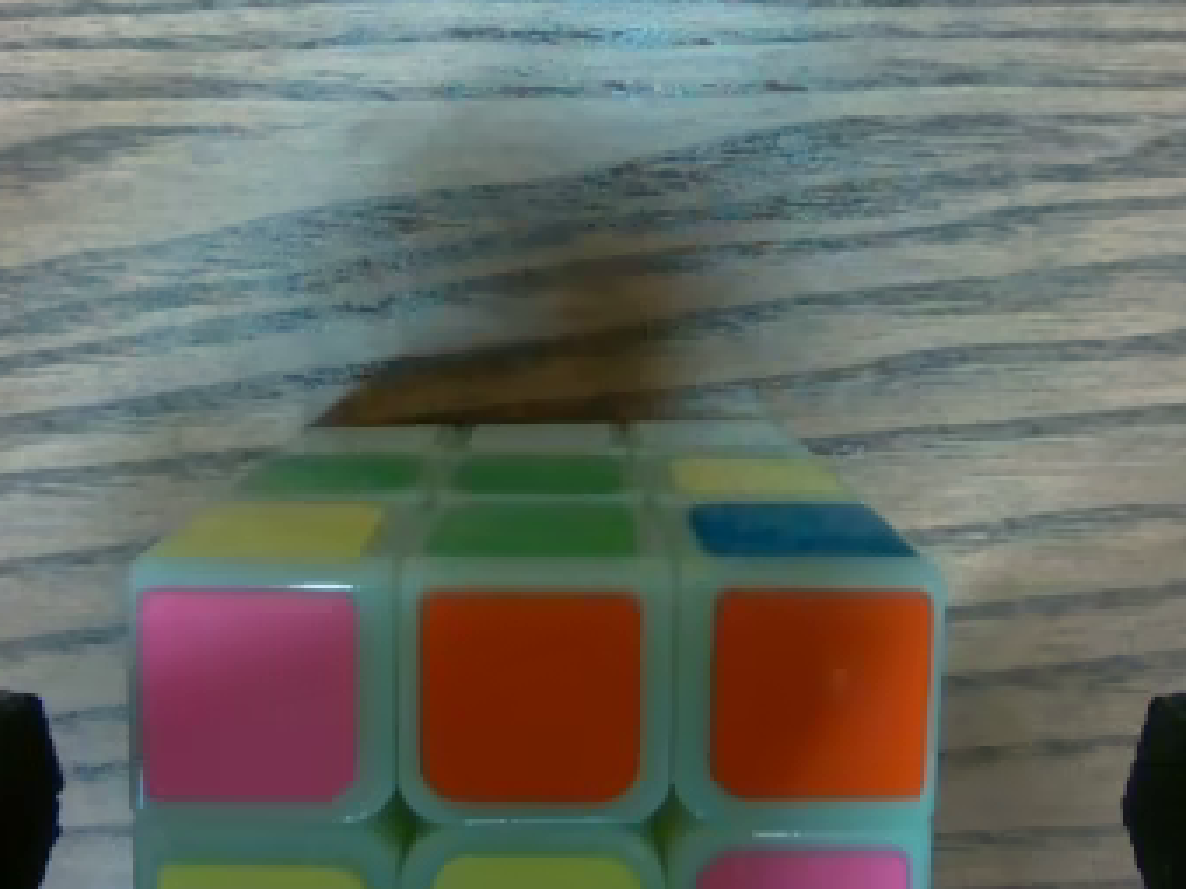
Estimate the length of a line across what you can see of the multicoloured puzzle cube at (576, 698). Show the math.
Physical size ≈ 5.3 cm
Endpoints: (134, 698), (935, 698)
Size in the image = 935 - 134 = 801 px
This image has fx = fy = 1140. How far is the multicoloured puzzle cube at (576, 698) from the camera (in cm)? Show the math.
Depth = focal length · physical size / size in the image = 1140 · 5.3 / 801 = 7.5 cm
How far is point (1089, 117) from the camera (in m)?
0.128
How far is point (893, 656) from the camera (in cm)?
7.6
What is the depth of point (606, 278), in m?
0.129
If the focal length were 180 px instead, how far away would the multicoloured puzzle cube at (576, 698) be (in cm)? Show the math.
Depth = focal length · physical size / size in the image = 180 · 5.3 / 801 = 1.2 cm
